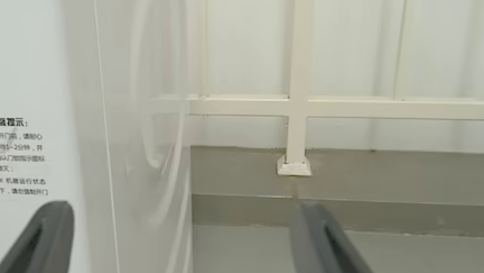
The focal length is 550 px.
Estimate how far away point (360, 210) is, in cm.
115.7
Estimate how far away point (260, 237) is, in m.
1.17
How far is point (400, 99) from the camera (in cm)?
121.4
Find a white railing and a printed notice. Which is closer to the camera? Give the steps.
White railing: at (301, 105), depth ≈ 123.9 cm
Printed notice: at (17, 178), depth ≈ 30.9 cm
Depths: 30.9 < 123.9
Closer: printed notice
